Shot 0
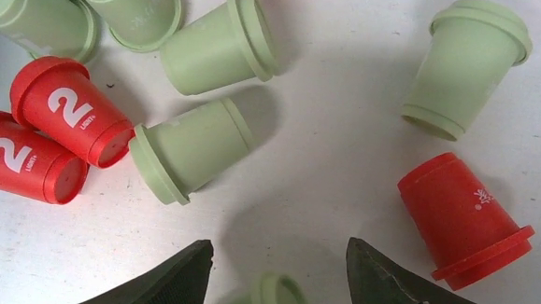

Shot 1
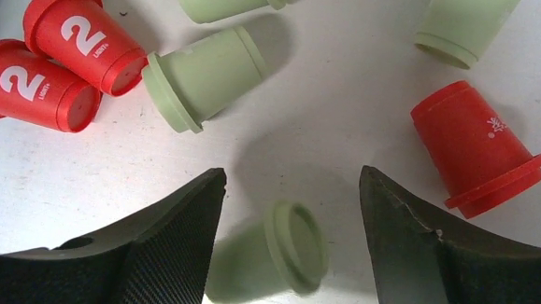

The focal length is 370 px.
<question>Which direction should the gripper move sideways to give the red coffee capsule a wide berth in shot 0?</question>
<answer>right</answer>
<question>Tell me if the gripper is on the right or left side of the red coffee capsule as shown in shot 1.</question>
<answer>right</answer>
